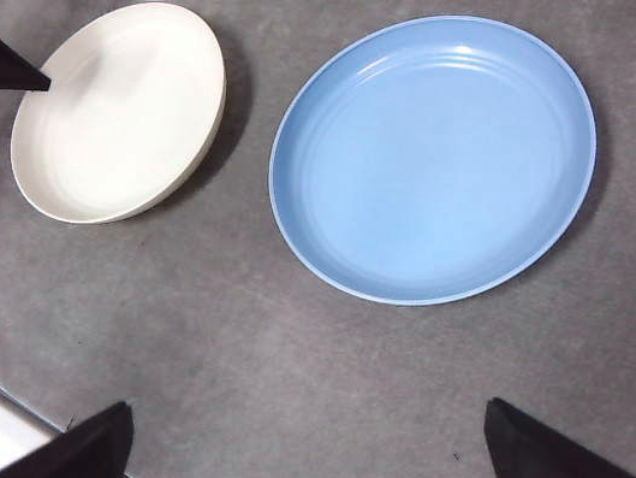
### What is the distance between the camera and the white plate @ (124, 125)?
About 46 cm

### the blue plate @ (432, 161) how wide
About 20 cm

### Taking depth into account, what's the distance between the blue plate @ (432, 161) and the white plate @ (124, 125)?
About 26 cm

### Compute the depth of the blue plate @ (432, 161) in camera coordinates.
About 36 cm

